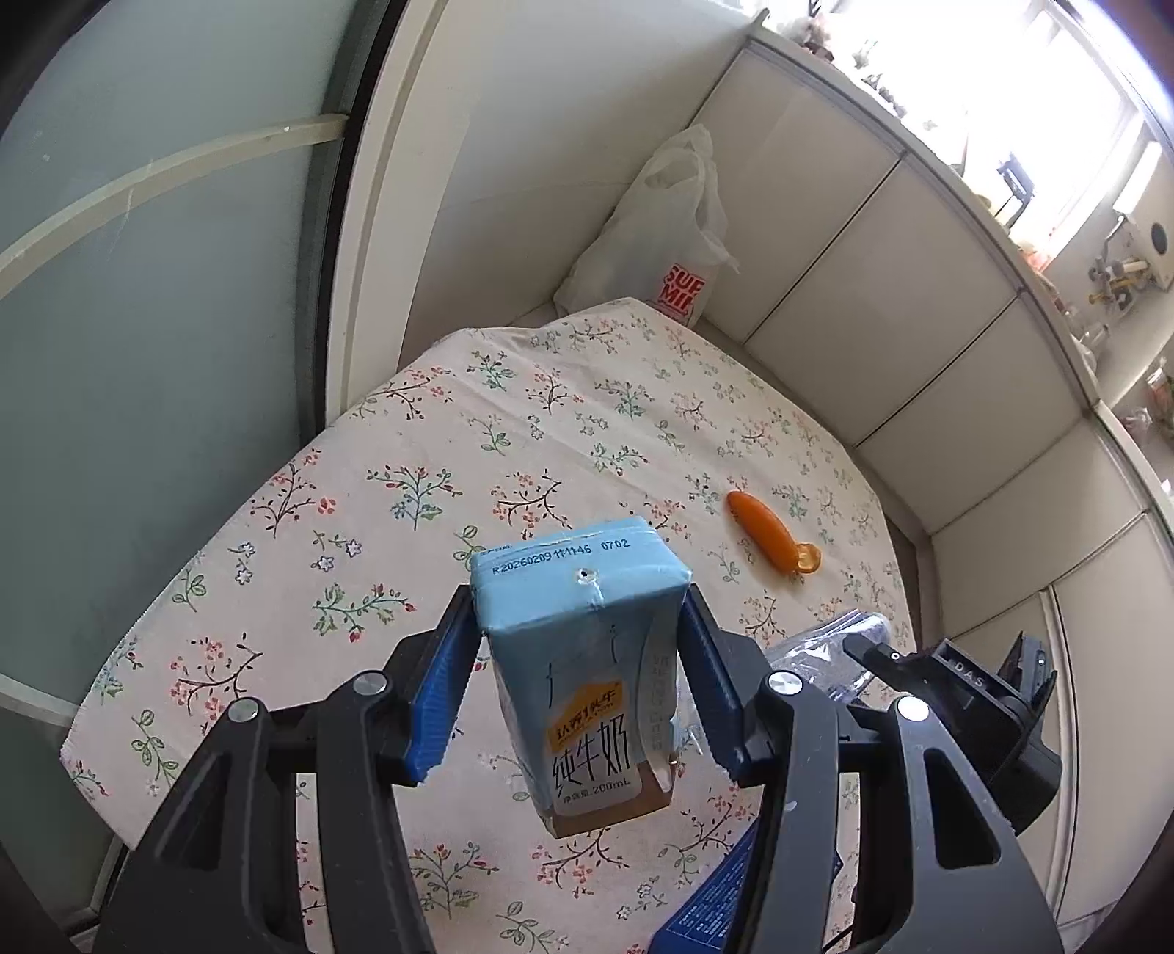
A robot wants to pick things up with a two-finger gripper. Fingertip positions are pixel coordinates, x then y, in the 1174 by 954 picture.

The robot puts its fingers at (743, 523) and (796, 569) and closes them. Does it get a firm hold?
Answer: No

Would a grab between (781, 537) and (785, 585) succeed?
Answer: Yes

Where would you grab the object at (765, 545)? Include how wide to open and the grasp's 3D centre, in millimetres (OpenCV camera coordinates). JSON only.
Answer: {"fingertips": [[771, 573], [798, 532]], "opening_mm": 77, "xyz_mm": [188, 59, 375]}

